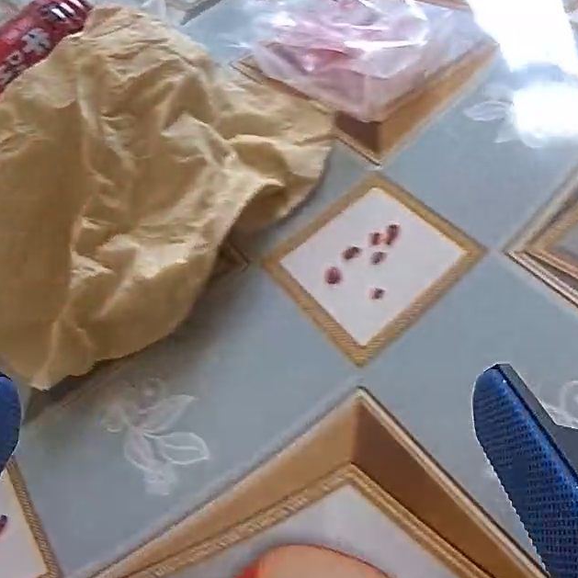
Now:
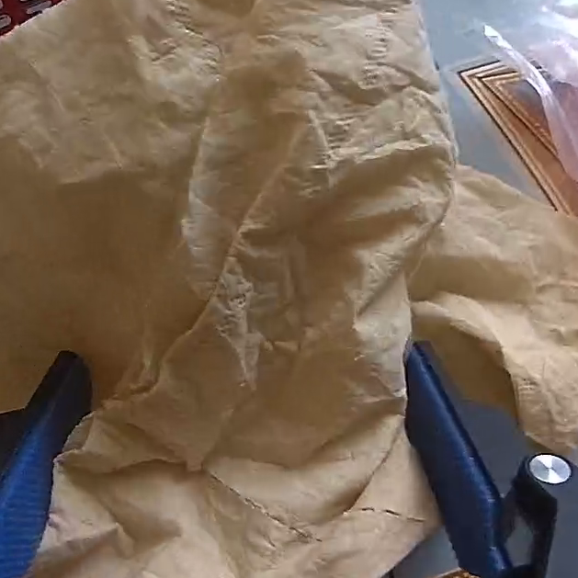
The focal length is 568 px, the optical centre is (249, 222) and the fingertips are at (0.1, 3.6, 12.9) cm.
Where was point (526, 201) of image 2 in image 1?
[270, 92]
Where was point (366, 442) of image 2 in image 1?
[198, 179]
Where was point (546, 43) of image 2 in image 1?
[266, 32]
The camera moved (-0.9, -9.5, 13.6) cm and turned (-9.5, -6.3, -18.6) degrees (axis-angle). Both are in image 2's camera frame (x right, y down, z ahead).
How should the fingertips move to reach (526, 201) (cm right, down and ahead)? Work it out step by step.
Match in image 1: (270, 92)
Lens distortion: large, but it has little effect on this depth
Without the rotation = (270, 92) rotated by (9.5, 6.3, 18.6) degrees = (394, 12)
Parallax in y = 12 - 201 = -189 px
Pixels from centre = 12 - 222 = -210 px
Depth = (focal length * move down - pixels from centre * move ahead) / parallax = (568 * (-9.5) - (-210) * 13.6) / (-189) = (-5396 - (-2856)) / (-189) = -2540 / (-189) = 13.4 cm
Right of the camera ≈ 7.1 cm
Down from the camera ≈ -0.5 cm
From the fingertips = (right, down, depth) - fingertips = (7.1, -0.5, 13.4) - (0.1, 3.6, 12.9) = (7.0, -4.1, 0.5) cm
Would closing now pinch that exact spot? no
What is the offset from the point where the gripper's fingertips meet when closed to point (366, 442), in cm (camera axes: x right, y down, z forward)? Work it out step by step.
Match in image 1: (198, 179)
Lens distortion: large, but it has little effect on this depth
Without the rotation = (198, 179) rotated by (9.5, 6.3, 18.6) degrees = (291, 80)
Parallax in y = 80 - 442 = -362 px
Pixels from centre = 80 - 222 = -142 px
Depth = (focal length * move down - pixels from centre * move ahead) / parallax = (568 * (-9.5) - (-142) * 13.6) / (-362) = (-5396 - (-1931.2)) / (-362) = -3464.8 / (-362) = 9.6 cm
Right of the camera ≈ 2.1 cm
Down from the camera ≈ 4.0 cm
From the fingertips = (right, down, depth) - fingertips = (2.1, 4.0, 9.6) - (0.1, 3.6, 12.9) = (2.0, 0.4, -3.3) cm
Would closing now pinch that exact spot? maybe
